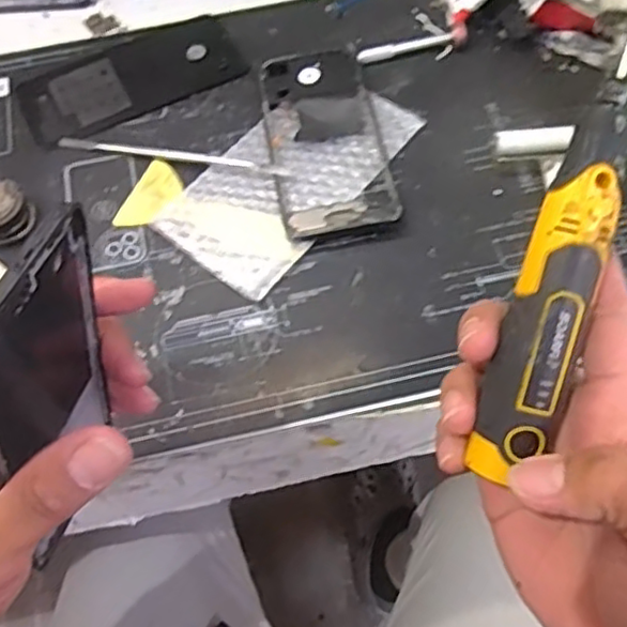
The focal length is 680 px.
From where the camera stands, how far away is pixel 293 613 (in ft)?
3.554

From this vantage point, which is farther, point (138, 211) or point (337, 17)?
point (337, 17)

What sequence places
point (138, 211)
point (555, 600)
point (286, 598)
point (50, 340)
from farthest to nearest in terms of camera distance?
point (286, 598) > point (138, 211) > point (50, 340) > point (555, 600)

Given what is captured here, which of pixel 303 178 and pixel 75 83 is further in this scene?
pixel 75 83

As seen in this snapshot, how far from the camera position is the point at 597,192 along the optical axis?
22.4 cm

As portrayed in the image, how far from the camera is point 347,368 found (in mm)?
395

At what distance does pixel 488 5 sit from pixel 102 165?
12.00 inches

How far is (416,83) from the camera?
495 millimetres

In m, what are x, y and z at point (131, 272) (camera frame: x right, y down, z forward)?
(-0.115, -0.026, 0.431)

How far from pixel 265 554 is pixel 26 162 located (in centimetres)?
82.1

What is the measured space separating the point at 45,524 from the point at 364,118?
0.344m

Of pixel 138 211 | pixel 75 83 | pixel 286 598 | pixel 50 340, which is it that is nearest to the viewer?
pixel 50 340

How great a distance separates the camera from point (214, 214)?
44.1cm

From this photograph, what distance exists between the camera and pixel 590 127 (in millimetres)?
229

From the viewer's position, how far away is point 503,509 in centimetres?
26.7

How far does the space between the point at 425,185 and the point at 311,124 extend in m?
0.089

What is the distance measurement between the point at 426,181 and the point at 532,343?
0.244 m

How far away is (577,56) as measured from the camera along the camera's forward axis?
49.9 centimetres

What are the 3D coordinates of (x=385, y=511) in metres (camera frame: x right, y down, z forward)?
(0.113, 0.310, 1.059)

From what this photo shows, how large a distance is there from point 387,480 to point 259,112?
0.730 metres

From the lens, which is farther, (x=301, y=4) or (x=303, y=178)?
(x=301, y=4)

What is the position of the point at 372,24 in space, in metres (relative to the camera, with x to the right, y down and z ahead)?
(0.045, -0.220, 0.523)

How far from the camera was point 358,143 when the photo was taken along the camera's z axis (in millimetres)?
465
